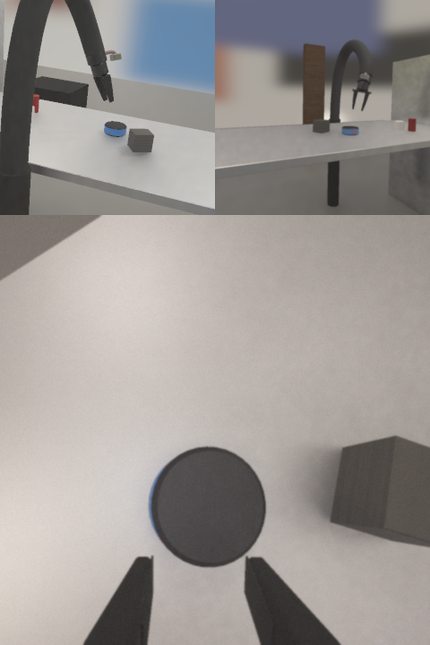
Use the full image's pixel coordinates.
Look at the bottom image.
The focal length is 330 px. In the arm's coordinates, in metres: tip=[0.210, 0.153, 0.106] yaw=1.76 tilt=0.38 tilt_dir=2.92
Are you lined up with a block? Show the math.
Block: pixel (402, 493)
Spot straight below the gripper: (171, 544)
Error right in the image ≈ 0.157 m
Error up in the image ≈ 0.035 m
Image right, in the arm's axes = (cos(yaw), sin(yaw)) = (cos(1.76), sin(1.76)) = (-0.188, 0.982)
Image up, in the arm's axes = (-sin(yaw), cos(yaw)) = (-0.982, -0.188)
Move = error right * image right + error up * image up = 0.157 * (-0.188, 0.982) + 0.035 * (-0.982, -0.188) = (-0.064, 0.148) m
New position = tip + move = (0.210, 0.153) + (-0.064, 0.148) = (0.146, 0.301) m
Distance to move = sqrt((-0.064)^2 + 0.148^2) = 0.161 m
Lined up (within 0.02 m)? 0.161 >= 0.02, so no
